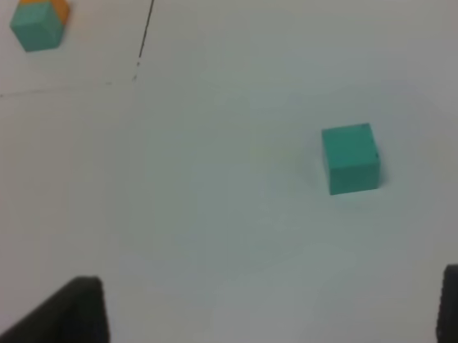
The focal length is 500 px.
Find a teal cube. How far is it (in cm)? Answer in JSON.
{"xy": [350, 159], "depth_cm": 39.5}
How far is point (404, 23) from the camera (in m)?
0.548
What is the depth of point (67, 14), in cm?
63.1
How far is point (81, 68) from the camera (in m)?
0.566
